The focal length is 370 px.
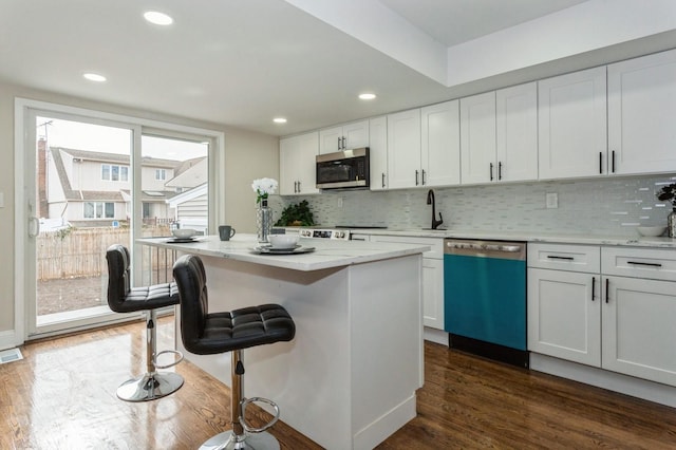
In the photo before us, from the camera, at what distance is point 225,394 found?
2285mm

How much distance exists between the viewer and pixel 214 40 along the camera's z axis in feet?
7.45

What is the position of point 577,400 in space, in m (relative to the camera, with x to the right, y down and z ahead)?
(1.45, 1.07, 2.22)

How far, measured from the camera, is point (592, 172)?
8.50 feet

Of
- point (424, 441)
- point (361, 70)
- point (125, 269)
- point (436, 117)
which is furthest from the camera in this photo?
point (436, 117)

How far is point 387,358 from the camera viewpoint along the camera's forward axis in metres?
1.83

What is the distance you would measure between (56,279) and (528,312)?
13.5 ft

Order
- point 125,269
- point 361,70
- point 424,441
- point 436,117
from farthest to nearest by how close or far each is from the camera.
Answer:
1. point 436,117
2. point 361,70
3. point 125,269
4. point 424,441

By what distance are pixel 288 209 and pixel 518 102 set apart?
3.14m

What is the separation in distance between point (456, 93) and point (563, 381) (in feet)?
7.74

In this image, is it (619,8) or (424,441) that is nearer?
(424,441)

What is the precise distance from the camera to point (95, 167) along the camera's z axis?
3652 mm

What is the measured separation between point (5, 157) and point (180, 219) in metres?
1.62

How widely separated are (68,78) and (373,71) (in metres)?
2.42

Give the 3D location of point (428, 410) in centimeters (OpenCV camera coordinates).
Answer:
(52, 106, 210)

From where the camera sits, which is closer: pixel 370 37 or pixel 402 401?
pixel 402 401

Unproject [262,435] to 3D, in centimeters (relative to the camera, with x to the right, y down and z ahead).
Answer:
(-37, 104, 181)

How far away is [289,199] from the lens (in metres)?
5.28

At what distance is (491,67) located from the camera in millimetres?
2732

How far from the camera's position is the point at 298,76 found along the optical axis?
2852 millimetres

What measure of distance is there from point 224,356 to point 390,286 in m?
1.26

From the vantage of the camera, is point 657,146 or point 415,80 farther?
point 415,80

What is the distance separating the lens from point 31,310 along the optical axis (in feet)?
10.6
